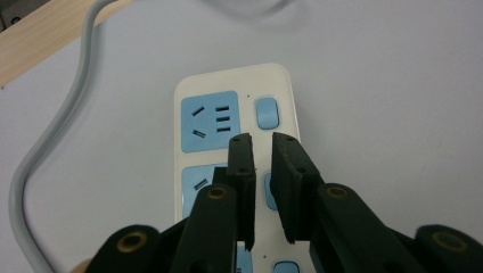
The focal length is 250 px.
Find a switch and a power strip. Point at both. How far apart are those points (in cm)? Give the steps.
Switch: pixel (265, 113), depth ≈ 13.6 cm
Power strip: pixel (213, 157), depth ≈ 13.5 cm
Difference in the image plane ≈ 3.8 cm
Depth difference = 13.6 − 13.5 = 0.1 cm
Total distance = √(difference in the image plane² + depth difference²) = √(3.8² + 0.1²) = 3.8 cm
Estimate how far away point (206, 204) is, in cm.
6.6
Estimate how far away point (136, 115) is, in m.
0.18
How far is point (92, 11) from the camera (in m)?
0.21
